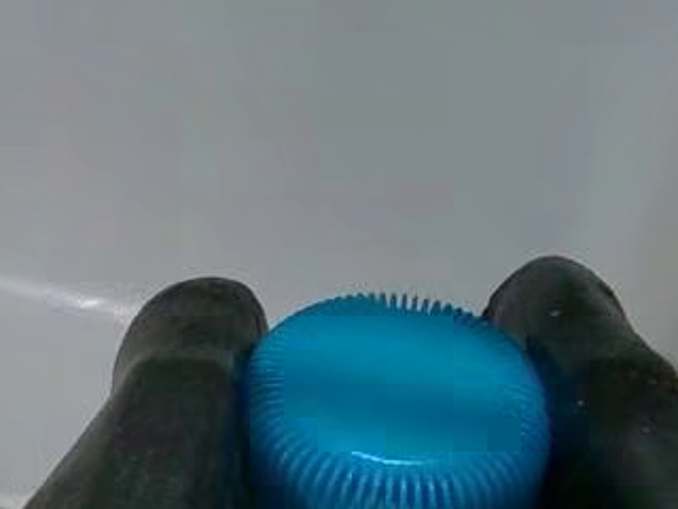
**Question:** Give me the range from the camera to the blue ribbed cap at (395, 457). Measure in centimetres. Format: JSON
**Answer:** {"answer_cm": 7.1}

